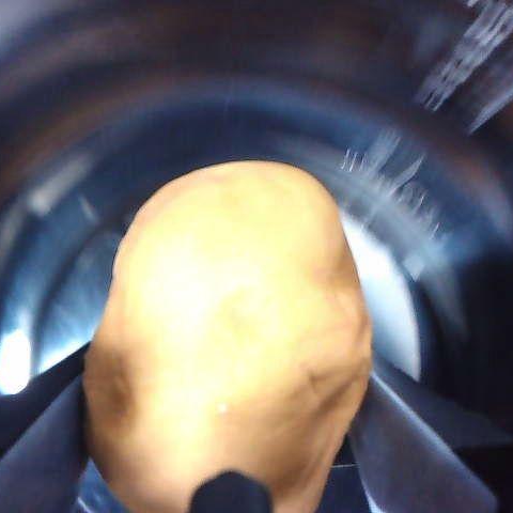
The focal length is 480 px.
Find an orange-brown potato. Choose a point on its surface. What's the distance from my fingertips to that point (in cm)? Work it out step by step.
Where the fingertips would meet: pixel (222, 347), depth: about 13.4 cm
Orange-brown potato: pixel (230, 321), depth: about 8.9 cm
Forward = object depth - fingertip depth = 8.9 - 13.4 = -4.5 cm
Right of the fingertips: about 0.1 cm
Down from the fingertips: about -1.4 cm
Total distance = sqrt(forward^2 + right^2 + down^2) = sqrt((-4.5)^2 + 0.1^2 + (-1.4)^2) = 4.7 cm
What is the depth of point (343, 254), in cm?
10.3
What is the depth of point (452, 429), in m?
0.097
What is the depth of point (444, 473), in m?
0.099
